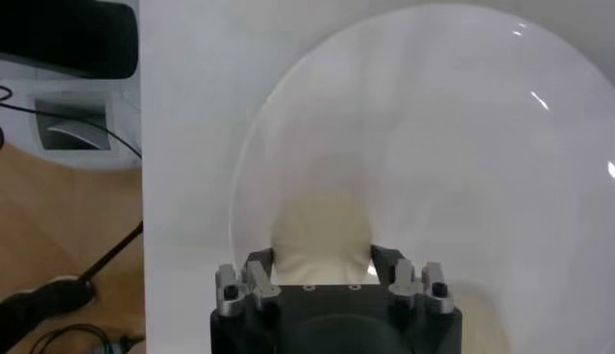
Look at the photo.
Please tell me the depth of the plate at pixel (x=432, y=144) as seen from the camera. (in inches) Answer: about 9.8 in
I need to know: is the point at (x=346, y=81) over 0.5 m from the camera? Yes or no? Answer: no
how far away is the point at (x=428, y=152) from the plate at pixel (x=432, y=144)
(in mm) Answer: about 7 mm
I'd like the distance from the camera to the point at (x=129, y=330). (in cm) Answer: about 97.7 cm
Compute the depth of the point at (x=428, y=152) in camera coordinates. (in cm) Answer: about 24.8 cm
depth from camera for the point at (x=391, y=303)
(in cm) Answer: about 15.3 cm
